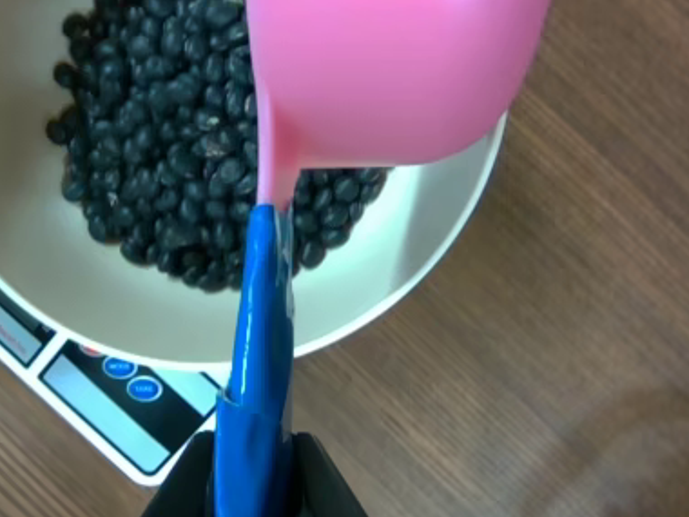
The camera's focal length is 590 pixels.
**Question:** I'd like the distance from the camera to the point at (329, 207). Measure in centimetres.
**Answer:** ~21.1 centimetres.

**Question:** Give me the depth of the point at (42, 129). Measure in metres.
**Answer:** ~0.201 metres.

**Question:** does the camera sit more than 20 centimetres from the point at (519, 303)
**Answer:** Yes.

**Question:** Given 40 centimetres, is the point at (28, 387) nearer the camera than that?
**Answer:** Yes.

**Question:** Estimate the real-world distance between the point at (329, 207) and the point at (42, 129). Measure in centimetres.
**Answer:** ~10.9 centimetres.

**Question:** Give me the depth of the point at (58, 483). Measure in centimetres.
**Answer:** ~26.5 centimetres.

